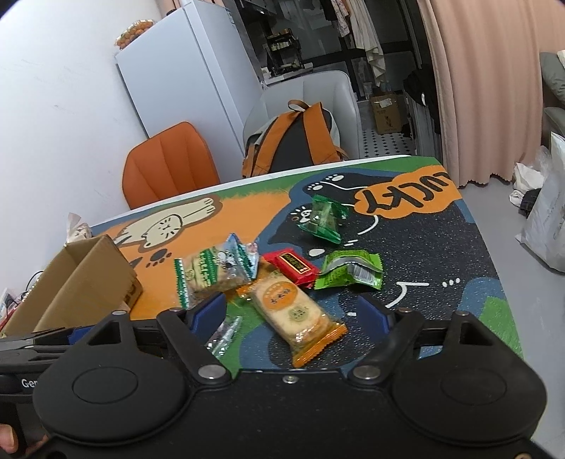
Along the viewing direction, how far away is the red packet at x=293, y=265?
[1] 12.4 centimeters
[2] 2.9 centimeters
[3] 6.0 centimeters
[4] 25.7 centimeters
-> 4
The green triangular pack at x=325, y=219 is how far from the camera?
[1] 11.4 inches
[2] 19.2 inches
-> 1
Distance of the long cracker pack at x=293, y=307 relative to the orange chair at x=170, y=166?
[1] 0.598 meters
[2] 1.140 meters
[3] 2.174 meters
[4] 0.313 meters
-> 2
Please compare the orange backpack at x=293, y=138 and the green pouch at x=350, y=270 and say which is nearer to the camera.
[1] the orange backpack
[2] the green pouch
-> 2
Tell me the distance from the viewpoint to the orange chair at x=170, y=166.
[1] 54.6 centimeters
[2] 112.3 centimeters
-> 2
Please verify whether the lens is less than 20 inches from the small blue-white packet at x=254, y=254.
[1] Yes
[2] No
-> 1
